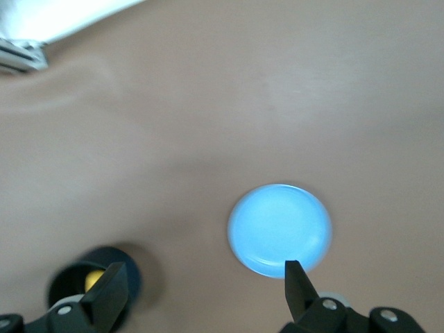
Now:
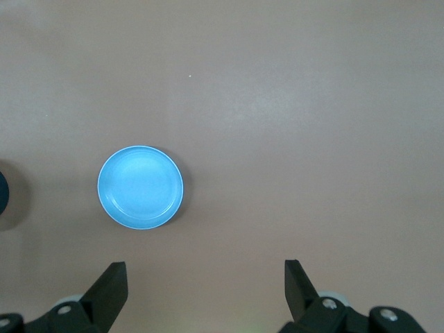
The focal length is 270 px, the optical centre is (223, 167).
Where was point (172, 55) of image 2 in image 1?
[270, 76]
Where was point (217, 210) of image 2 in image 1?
[368, 231]
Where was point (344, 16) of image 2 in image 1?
out of view
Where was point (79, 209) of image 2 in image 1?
[215, 271]
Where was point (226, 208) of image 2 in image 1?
[378, 226]
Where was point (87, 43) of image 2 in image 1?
[175, 95]
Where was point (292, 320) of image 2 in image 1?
on the gripper
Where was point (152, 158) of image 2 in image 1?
[280, 196]
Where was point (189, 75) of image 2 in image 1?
[296, 92]
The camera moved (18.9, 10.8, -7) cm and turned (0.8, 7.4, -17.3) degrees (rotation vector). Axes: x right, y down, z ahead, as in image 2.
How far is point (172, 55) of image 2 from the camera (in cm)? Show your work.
In image 1: (270, 76)
Lens distortion: small
Without the rotation = (270, 76) rotated by (-0.8, -7.4, 17.3) degrees = (259, 94)
Shift in x = 259 - 172 = 87 px
Pixels from centre = 259 - 223 = 36 px
Depth = (focal length * move right - pixels from centre * move ahead) / shift = (270 * 18.9 - 36 * (-7)) / 87 = (5103 - (-252)) / 87 = 5355 / 87 = 61.6 cm
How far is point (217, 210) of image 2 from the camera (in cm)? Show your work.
In image 1: (368, 231)
Lens distortion: small
Without the rotation = (368, 231) rotated by (-0.8, -7.4, 17.3) degrees = (302, 265)
Shift in x = 302 - 217 = 85 px
Pixels from centre = 302 - 223 = 79 px
Depth = (focal length * move right - pixels from centre * move ahead) / shift = (270 * 18.9 - 79 * (-7)) / 85 = (5103 - (-553)) / 85 = 5656 / 85 = 66.5 cm
